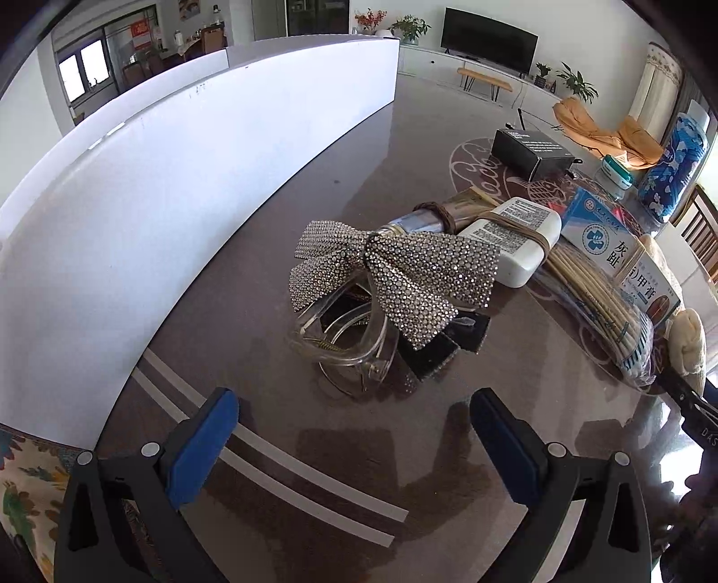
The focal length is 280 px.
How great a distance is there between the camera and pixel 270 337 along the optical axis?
129 mm

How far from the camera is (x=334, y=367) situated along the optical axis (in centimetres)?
12.2

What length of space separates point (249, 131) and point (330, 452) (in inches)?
6.68

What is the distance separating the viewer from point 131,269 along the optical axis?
0.10 metres

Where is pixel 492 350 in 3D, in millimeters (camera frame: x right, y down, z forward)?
(72, 20, 127)

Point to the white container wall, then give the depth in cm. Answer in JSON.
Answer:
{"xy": [179, 179], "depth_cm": 10.1}

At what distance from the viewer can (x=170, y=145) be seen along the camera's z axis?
0.280ft

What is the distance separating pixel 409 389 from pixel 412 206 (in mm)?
124

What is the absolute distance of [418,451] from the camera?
104mm

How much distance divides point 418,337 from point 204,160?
130 mm

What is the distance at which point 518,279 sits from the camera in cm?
12.1

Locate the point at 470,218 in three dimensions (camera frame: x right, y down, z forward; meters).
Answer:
(0.074, -0.058, 0.154)

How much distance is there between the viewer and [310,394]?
116 mm

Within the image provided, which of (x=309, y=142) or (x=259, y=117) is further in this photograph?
(x=309, y=142)

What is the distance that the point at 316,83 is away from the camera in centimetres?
14.8

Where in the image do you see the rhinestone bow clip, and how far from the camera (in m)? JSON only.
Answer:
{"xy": [394, 274], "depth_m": 0.106}

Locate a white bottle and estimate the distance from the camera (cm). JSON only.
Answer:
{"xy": [516, 243], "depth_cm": 12.9}

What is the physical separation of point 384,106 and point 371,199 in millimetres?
218

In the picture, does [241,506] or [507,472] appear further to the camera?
[241,506]
